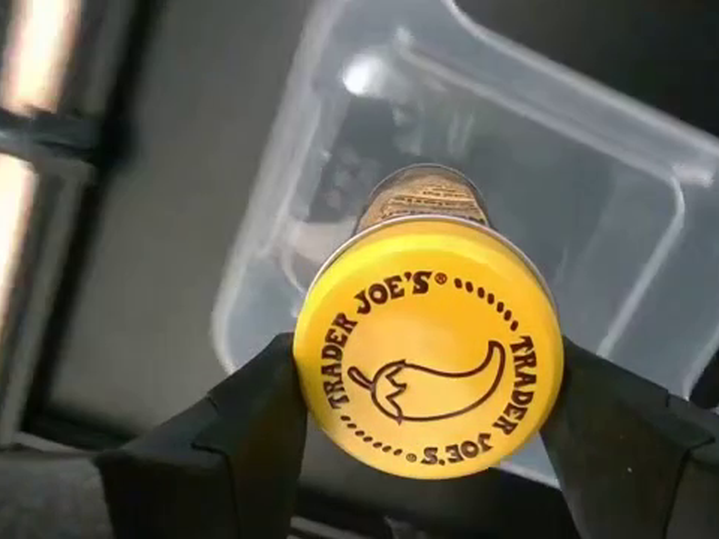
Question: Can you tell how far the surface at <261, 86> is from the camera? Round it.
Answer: 22 cm

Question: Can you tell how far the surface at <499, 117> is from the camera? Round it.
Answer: 22 cm

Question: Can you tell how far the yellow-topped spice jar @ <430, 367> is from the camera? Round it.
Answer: 8 cm

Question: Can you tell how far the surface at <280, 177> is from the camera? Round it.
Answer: 23 cm

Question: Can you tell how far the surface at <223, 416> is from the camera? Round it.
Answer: 7 cm

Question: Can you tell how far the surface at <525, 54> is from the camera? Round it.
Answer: 21 cm

